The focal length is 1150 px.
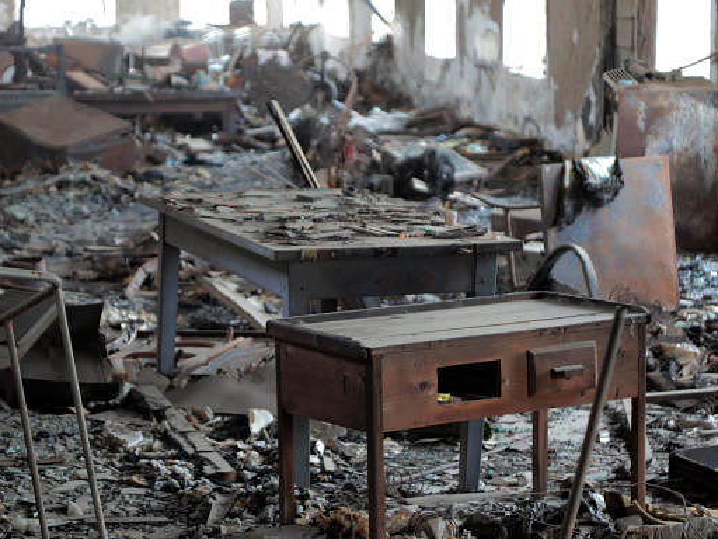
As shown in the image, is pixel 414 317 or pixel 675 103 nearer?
pixel 414 317

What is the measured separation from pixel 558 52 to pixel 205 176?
4458 millimetres

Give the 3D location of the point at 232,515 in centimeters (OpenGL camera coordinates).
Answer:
(-48, -93, -436)

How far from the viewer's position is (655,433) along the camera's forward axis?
5560 millimetres

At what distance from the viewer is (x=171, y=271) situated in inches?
258

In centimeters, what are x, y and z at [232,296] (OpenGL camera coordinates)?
(-87, -19, -789)

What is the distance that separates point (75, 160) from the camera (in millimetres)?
13251

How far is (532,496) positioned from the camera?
4218 millimetres

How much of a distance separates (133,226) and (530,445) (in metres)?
6.52

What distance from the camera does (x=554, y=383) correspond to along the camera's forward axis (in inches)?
141

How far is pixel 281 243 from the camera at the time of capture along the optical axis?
15.4 feet

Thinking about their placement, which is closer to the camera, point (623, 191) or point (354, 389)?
point (354, 389)

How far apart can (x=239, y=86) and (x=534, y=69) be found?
6190 millimetres

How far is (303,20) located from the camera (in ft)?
81.1

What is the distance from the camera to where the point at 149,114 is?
675 inches

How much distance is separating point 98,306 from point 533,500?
8.30ft

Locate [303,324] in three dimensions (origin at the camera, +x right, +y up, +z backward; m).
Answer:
(-0.18, -0.18, -3.69)

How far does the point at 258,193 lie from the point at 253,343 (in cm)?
93

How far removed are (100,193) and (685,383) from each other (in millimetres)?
7784

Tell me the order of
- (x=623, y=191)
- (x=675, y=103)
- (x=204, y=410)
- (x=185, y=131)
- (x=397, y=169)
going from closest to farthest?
(x=204, y=410), (x=623, y=191), (x=675, y=103), (x=397, y=169), (x=185, y=131)

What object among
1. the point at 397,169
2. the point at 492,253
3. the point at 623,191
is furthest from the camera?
the point at 397,169

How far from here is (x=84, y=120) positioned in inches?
543

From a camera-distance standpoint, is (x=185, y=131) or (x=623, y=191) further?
(x=185, y=131)
